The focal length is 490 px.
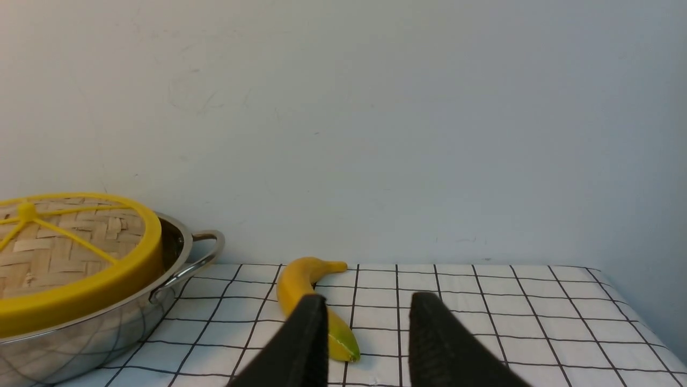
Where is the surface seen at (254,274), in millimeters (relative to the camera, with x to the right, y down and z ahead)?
(-117, 84, 571)

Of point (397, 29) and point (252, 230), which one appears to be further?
point (252, 230)

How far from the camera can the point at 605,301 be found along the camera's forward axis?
0.52 metres

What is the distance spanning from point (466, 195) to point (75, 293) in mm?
405

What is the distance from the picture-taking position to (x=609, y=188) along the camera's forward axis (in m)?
0.56

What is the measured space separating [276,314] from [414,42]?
1.035 ft

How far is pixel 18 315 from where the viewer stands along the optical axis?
14.32 inches

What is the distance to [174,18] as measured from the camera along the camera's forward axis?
0.51 m

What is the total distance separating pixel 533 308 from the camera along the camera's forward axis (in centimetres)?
50.6

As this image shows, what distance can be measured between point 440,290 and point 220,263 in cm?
26.9

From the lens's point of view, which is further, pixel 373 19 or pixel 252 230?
pixel 252 230

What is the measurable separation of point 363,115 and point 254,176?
146 millimetres

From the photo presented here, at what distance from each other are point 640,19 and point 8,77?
2.198ft

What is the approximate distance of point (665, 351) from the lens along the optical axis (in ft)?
1.46

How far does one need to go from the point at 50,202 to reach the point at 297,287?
0.890 feet

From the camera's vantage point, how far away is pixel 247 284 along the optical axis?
552 mm

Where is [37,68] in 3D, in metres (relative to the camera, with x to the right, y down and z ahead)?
(-0.343, -0.145, 0.529)

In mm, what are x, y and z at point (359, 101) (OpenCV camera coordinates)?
(6, -110, 535)

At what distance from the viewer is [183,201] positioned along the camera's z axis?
581 mm

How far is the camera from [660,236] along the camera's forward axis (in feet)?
1.90

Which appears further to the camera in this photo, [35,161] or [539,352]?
[35,161]
